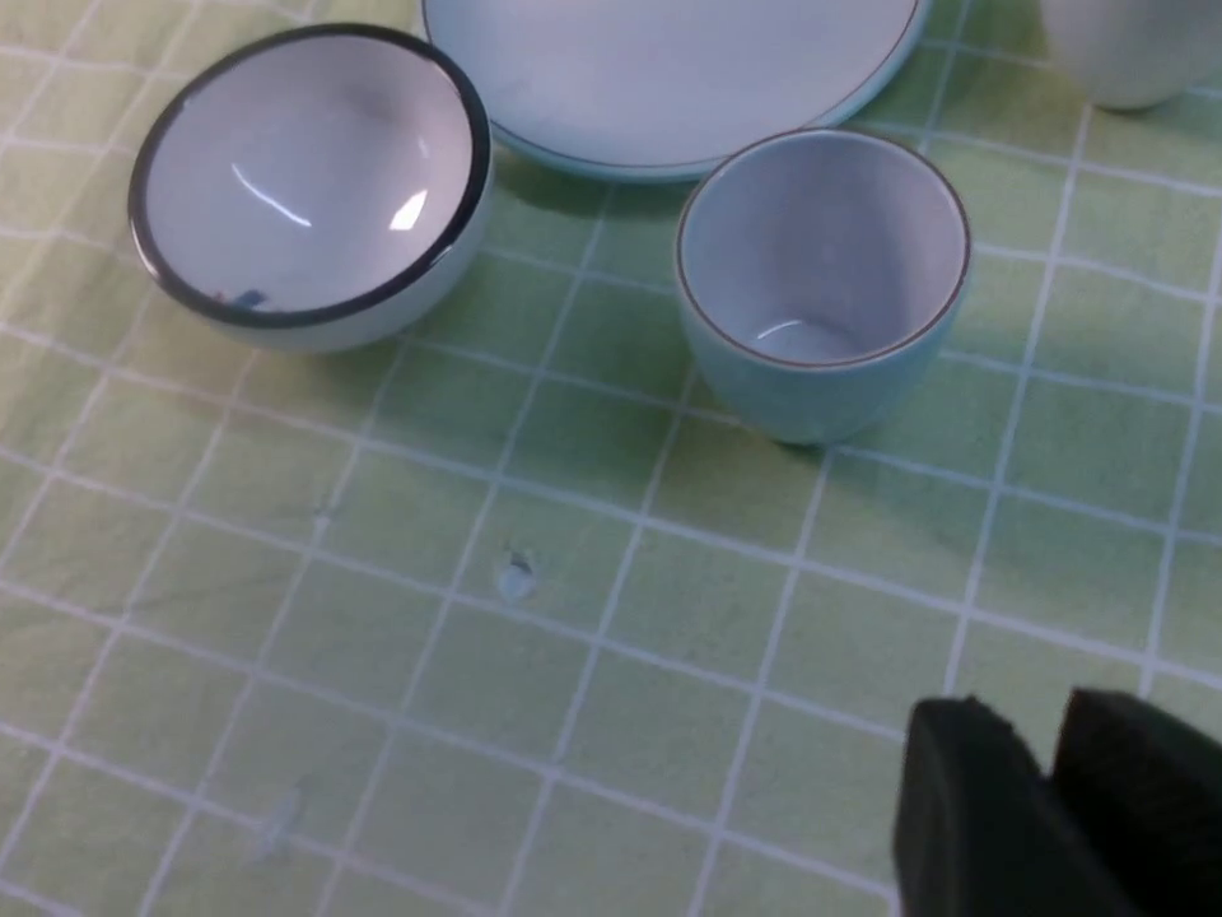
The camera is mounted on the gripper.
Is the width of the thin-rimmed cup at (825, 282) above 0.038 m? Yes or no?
Yes.
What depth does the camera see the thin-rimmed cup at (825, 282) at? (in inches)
13.7 in.
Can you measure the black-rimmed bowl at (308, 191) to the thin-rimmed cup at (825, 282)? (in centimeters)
17.2 cm.
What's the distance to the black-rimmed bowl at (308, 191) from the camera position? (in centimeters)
38.4 cm.
